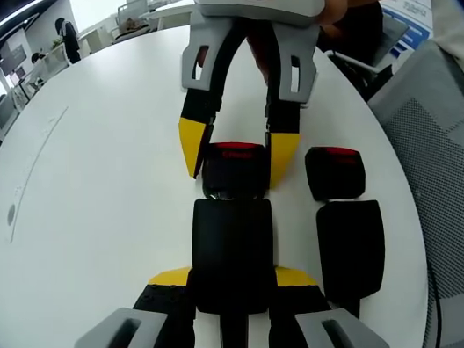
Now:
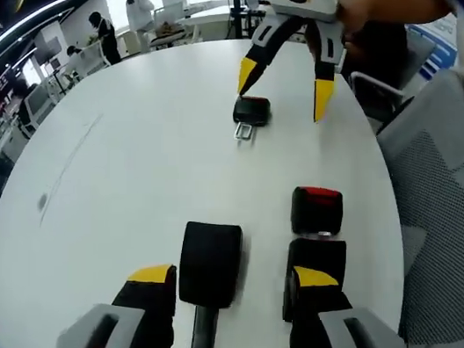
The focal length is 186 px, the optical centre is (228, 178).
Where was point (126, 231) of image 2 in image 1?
[107, 240]
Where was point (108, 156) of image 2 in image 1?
[76, 154]
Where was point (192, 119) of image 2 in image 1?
[170, 100]
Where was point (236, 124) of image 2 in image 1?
hidden
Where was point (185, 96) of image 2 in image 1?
[158, 78]
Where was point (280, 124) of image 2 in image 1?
hidden
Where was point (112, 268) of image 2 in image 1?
[99, 289]
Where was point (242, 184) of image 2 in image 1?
hidden
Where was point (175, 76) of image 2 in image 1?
[144, 62]
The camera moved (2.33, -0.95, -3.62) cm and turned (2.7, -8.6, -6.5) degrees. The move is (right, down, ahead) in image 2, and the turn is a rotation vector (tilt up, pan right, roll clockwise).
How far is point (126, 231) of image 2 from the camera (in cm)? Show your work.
Match in image 1: (107, 240)
Lens distortion: too large to triangulate
Depth ≈ 18.5 cm
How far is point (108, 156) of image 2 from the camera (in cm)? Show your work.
Match in image 1: (76, 154)
Lens distortion: too large to triangulate
Depth ≈ 25.5 cm
